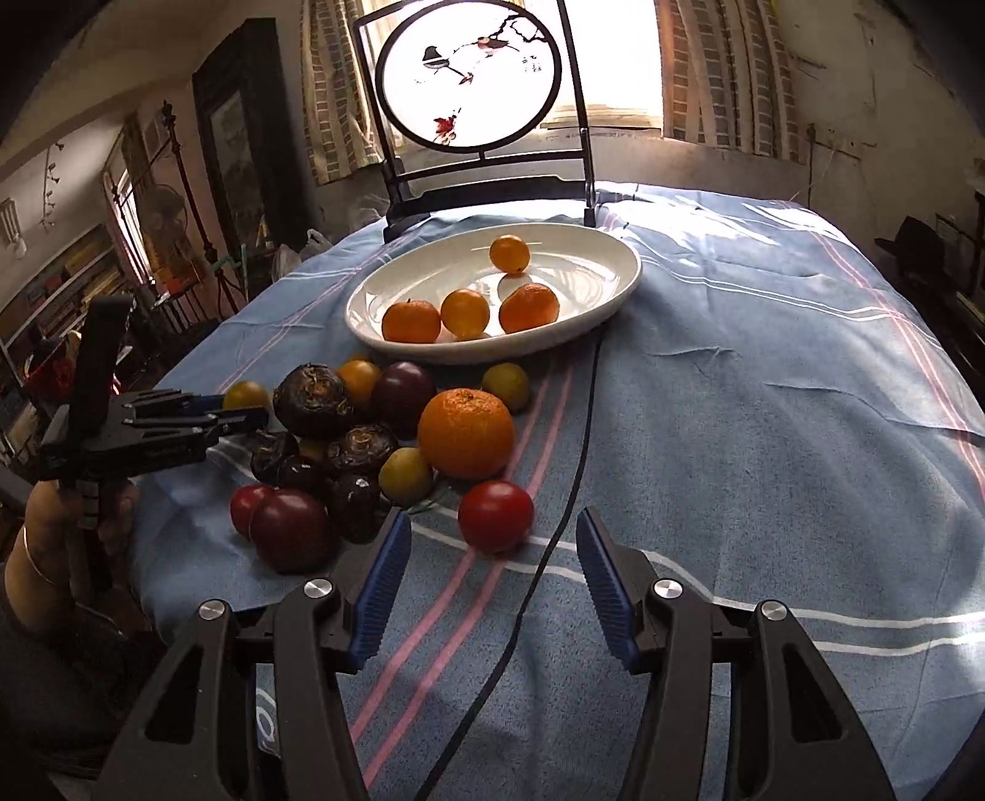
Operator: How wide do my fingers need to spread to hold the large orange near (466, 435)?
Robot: 0.045 metres.
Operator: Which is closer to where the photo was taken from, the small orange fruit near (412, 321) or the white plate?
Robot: The small orange fruit.
